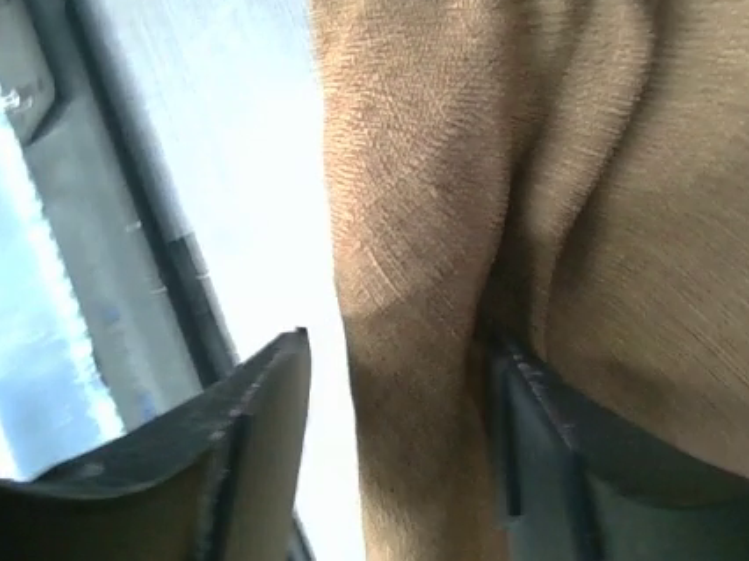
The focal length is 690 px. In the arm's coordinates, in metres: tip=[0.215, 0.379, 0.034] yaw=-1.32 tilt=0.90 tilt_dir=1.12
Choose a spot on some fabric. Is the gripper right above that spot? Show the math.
Fabric: at (647, 129)
Where the gripper would land: (458, 323)
Error right in the image: about 0.042 m
Error up in the image: about 0.050 m
Image right, in the arm's axes = (cos(yaw), sin(yaw)) = (cos(-1.32), sin(-1.32)) = (0.248, -0.969)
Image up, in the arm's axes = (-sin(yaw), cos(yaw)) = (0.969, 0.248)
Move = error right * image right + error up * image up = 0.042 * (0.248, -0.969) + 0.050 * (0.969, 0.248) = (0.059, -0.028) m
New position = tip + move = (0.215, 0.379) + (0.059, -0.028) = (0.274, 0.351) m
Length of the move = sqrt(0.059^2 + (-0.028)^2) = 0.065 m
Lined up (within 0.02 m)? 0.065 >= 0.02, so no
